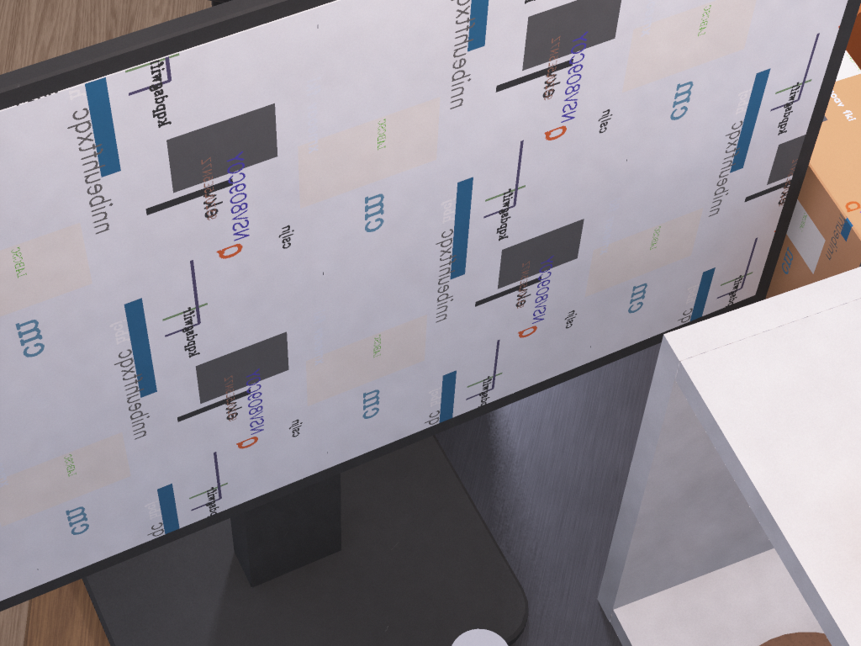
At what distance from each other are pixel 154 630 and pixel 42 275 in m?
0.35

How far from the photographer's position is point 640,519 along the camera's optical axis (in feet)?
3.02

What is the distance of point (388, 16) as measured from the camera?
2.208 ft

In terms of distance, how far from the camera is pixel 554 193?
0.82 meters

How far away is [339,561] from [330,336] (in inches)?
9.18

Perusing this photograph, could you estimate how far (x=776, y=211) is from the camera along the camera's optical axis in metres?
0.93

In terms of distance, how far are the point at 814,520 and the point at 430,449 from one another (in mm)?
348

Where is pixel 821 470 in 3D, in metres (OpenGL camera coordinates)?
(0.166, -0.063, -0.770)

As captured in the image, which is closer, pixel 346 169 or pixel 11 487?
pixel 346 169

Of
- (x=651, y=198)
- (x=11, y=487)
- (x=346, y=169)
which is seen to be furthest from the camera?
(x=651, y=198)

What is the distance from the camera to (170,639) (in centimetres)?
99.0

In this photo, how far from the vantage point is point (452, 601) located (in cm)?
101.0

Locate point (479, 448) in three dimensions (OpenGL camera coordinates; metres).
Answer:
(0.029, -0.075, -1.078)

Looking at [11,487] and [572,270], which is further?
[572,270]

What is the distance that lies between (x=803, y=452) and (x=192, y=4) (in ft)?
5.21

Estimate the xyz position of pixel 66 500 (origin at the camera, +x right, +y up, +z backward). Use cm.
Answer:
(-16.7, -8.2, -83.1)

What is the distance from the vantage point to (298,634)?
0.99m

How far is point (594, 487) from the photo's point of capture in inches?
41.97

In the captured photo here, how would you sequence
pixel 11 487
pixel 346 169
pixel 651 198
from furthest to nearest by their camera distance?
pixel 651 198, pixel 11 487, pixel 346 169

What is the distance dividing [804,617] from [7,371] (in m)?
0.49

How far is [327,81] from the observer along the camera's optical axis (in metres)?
0.69

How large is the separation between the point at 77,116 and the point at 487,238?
0.790 ft

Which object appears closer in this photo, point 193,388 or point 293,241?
point 293,241
